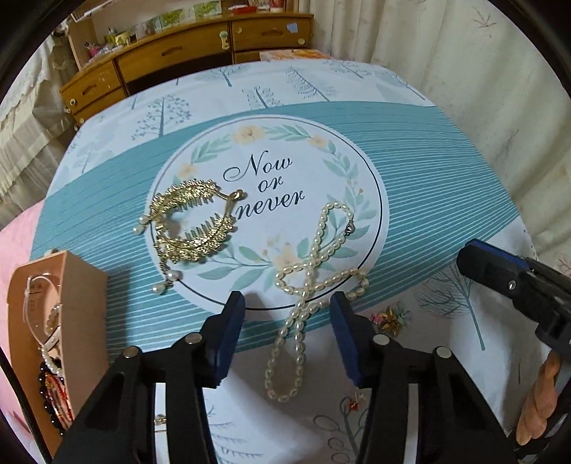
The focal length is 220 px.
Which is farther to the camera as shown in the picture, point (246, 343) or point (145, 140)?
point (145, 140)

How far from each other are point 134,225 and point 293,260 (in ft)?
0.437

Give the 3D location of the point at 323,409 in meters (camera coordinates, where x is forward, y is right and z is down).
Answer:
(0.102, 0.024, 0.100)

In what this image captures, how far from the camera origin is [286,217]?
6.16 inches

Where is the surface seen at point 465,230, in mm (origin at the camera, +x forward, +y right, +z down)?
(157, 173, -11)

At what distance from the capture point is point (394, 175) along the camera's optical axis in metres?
0.180

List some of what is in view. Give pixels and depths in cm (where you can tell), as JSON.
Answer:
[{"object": "white pearl necklace", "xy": [303, 285]}, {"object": "gold leaf hair comb", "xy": [192, 221], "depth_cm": 15.4}, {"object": "tan jewelry box", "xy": [71, 321]}]

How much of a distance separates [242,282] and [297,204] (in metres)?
0.070

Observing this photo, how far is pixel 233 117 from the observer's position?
0.212 meters

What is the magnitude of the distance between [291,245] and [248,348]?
7.2cm

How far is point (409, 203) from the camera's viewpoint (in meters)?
0.167

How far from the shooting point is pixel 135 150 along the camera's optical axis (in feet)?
0.634

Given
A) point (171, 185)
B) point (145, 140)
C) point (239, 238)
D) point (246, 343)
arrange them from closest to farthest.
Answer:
point (246, 343)
point (239, 238)
point (171, 185)
point (145, 140)

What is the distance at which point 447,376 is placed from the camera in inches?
1.91

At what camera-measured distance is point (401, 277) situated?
0.138m

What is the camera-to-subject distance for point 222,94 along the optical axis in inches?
9.47

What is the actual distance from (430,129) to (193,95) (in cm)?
34.0

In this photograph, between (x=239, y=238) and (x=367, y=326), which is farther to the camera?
(x=239, y=238)
